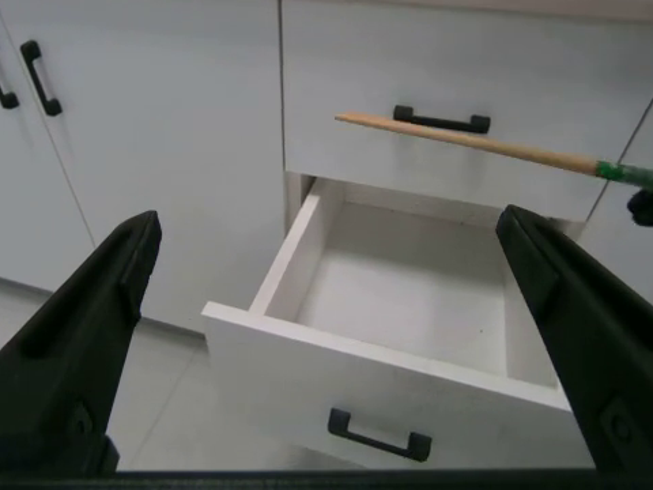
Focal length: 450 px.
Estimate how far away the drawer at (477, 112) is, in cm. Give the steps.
True span ~ 37.2 cm
Endpoints: (284, 98), (637, 124)
Span in the image = sqrt((637 - 284)**2 + (124 - 98)**2) = 354 px
Distance = focal length * true span / span in the image = 450 * 37.2 / 354 = 47.3 cm
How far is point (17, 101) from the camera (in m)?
0.653
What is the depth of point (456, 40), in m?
0.442
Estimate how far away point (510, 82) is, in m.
0.454
